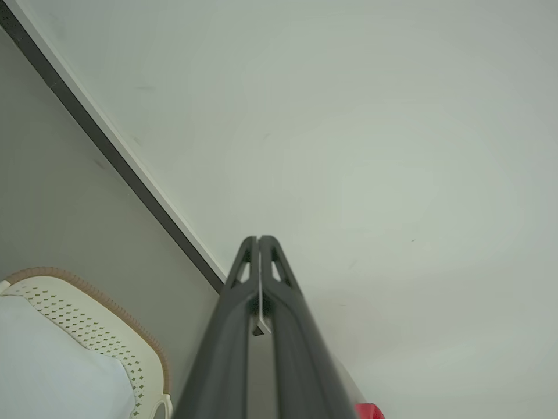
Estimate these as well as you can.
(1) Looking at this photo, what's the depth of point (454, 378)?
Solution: Roughly 105.5 cm
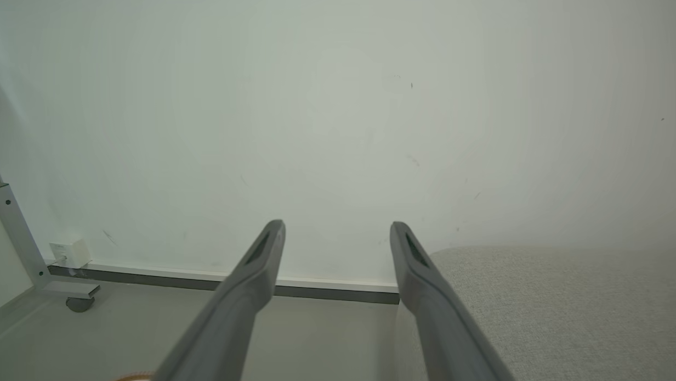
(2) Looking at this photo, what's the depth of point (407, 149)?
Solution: Roughly 63.0 cm
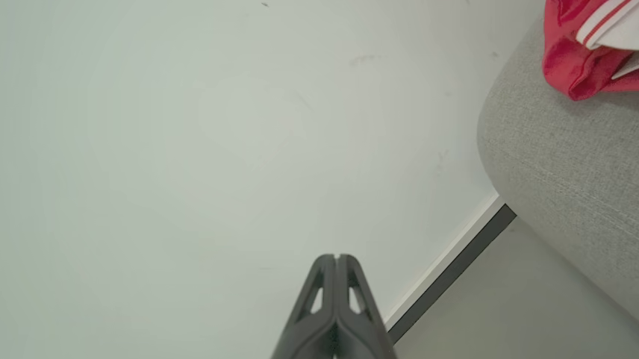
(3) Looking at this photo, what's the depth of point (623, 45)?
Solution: Roughly 19.5 cm
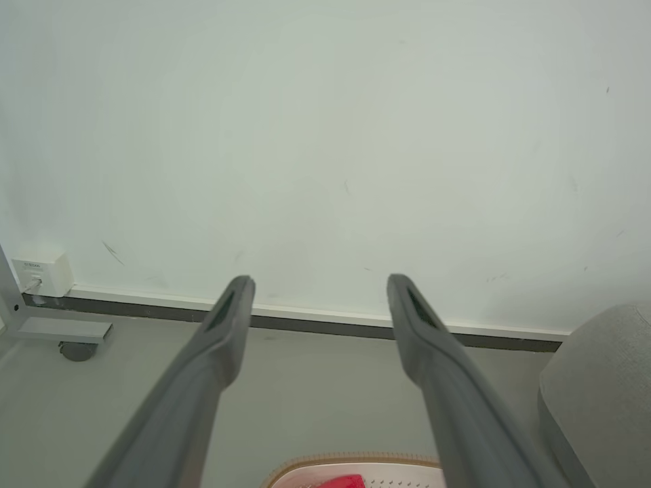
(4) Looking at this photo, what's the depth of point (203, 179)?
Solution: Roughly 61.4 cm
